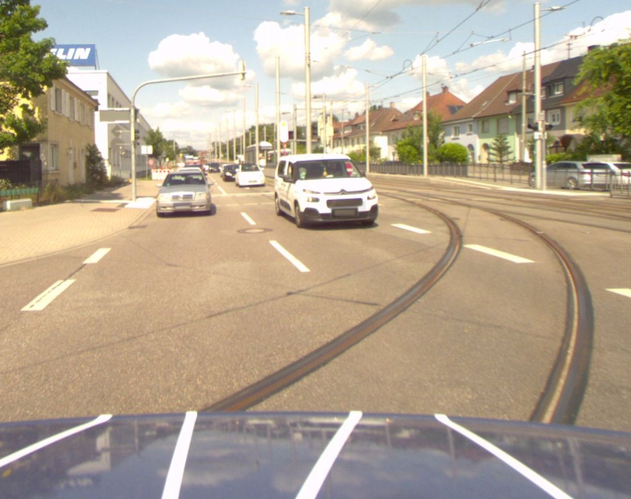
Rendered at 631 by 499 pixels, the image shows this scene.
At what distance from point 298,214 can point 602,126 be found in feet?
108

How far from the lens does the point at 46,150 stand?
19761mm

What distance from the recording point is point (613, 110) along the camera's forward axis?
36.1 m

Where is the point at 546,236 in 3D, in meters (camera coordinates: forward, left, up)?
(11.00, -4.24, 0.36)

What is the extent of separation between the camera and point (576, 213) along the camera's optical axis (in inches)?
610

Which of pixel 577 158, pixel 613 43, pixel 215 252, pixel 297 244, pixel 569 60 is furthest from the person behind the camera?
pixel 569 60

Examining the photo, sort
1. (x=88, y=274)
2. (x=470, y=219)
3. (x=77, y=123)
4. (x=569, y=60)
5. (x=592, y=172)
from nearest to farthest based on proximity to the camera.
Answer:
1. (x=88, y=274)
2. (x=470, y=219)
3. (x=592, y=172)
4. (x=77, y=123)
5. (x=569, y=60)

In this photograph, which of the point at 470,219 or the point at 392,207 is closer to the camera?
the point at 470,219

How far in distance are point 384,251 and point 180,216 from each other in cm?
875

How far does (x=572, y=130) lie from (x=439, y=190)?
1081 inches

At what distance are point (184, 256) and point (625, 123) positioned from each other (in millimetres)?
35302

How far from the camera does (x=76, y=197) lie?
1931 centimetres

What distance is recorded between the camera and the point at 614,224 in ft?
43.6

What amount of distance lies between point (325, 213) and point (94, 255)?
5485mm

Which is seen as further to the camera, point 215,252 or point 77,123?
point 77,123

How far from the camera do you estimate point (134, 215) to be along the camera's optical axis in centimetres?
1590

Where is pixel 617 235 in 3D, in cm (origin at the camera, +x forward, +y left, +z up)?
(1150, -566, 41)

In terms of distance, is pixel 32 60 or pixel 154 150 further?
pixel 154 150

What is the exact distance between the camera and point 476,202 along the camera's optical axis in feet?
62.1

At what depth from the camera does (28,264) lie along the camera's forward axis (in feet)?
27.0

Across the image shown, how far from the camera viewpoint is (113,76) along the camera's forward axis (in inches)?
1641

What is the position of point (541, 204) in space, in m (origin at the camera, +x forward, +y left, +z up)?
(18.01, -6.89, 1.58)

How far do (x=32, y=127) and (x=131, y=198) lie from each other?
20.7ft
